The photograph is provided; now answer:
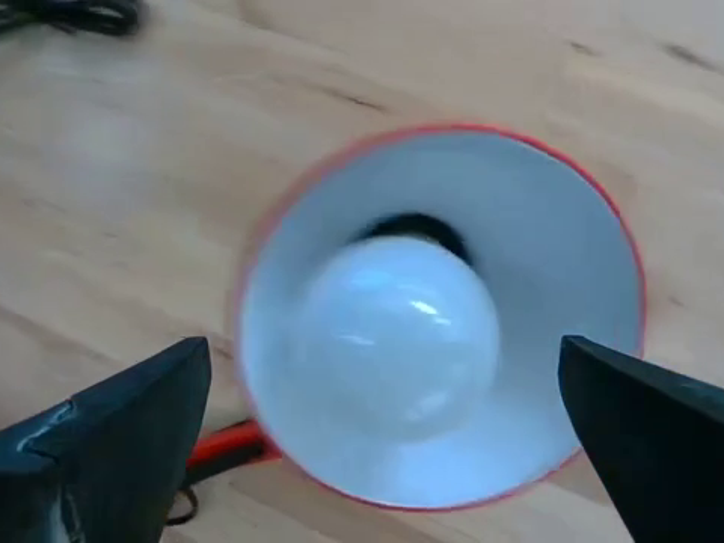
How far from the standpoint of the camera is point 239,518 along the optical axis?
0.981 feet

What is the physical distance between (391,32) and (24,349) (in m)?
0.30

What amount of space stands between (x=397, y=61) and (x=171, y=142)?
0.14m

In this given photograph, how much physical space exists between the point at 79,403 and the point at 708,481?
0.09 meters

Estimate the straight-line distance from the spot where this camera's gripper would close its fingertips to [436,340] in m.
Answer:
0.03

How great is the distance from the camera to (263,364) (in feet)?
0.48

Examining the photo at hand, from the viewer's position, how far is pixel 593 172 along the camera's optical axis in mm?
260

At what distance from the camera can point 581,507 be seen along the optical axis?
0.27m

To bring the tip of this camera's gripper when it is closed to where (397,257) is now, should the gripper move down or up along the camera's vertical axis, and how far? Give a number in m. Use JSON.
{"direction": "up", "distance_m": 0.023}

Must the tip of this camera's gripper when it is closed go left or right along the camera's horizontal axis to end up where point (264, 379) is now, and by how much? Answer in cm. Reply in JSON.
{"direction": "left", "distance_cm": 3.5}

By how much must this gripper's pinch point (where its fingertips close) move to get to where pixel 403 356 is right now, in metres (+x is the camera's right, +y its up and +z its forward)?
(0.006, -0.004, 0.024)

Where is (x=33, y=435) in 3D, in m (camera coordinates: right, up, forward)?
(-0.043, -0.021, 0.061)

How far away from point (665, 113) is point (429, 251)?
0.635 feet

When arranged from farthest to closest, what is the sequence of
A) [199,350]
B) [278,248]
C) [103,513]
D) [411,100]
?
[411,100]
[278,248]
[199,350]
[103,513]

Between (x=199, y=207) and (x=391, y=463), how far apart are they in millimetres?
197

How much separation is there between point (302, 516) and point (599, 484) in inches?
6.73

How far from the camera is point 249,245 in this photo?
11.28 inches

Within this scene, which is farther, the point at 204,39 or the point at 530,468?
the point at 204,39

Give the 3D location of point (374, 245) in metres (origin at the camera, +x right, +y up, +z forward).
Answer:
(0.003, 0.008, 0.140)

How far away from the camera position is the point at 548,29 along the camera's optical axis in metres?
0.26

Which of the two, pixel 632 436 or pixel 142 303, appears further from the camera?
pixel 142 303

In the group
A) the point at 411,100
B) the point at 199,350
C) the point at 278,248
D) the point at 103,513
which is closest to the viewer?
the point at 103,513

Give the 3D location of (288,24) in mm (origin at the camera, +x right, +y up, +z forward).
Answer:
(-42, 141, 275)

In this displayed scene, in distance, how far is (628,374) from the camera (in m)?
0.09

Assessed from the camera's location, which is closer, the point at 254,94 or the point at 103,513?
the point at 103,513

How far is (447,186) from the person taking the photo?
0.461ft

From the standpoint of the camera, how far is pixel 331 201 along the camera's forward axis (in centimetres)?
14.1
